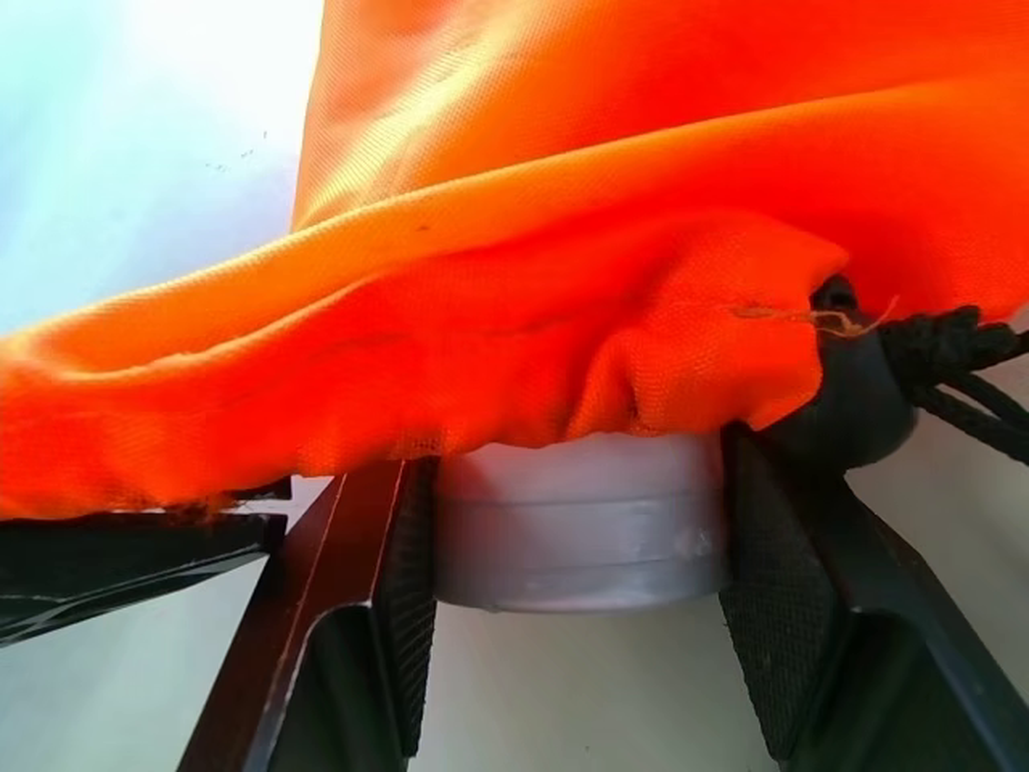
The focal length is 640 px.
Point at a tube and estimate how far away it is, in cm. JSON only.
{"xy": [578, 521], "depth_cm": 7.1}
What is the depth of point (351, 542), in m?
0.066
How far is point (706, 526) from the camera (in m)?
0.075
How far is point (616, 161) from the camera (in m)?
0.061
